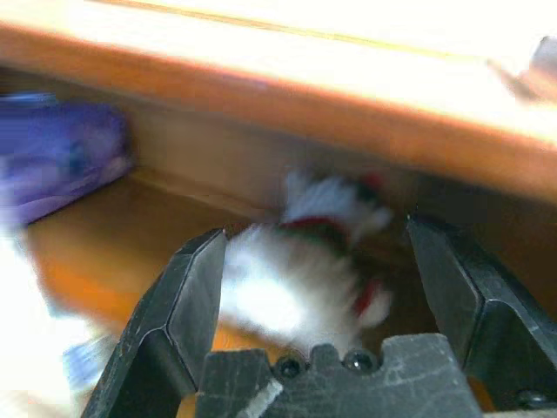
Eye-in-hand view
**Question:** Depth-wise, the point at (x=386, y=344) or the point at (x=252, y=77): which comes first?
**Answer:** the point at (x=386, y=344)

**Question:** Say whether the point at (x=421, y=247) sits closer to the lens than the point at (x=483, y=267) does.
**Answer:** no

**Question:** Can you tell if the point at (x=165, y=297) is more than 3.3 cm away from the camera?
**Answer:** yes

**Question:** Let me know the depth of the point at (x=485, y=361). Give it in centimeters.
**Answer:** 7.3 cm

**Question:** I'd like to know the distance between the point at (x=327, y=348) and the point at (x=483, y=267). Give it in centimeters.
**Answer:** 4.1 cm

